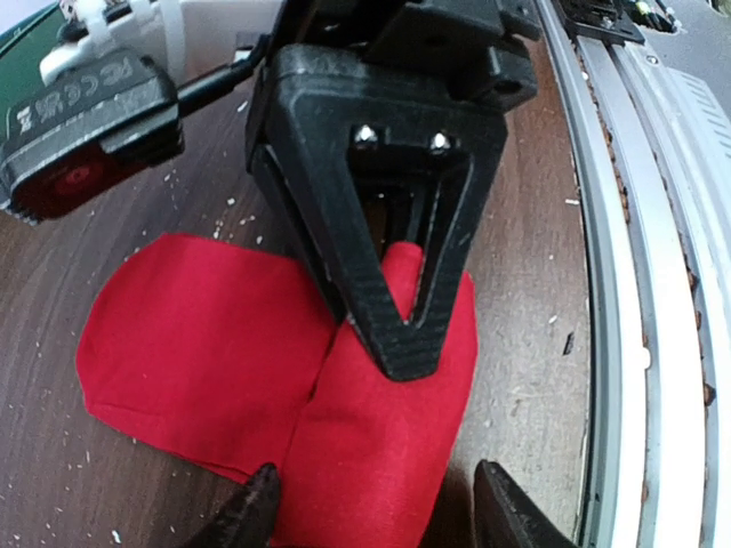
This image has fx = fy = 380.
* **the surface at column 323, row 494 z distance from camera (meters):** 0.08
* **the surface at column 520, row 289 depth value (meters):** 0.13
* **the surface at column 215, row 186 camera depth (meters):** 0.17
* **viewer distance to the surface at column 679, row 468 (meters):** 0.10
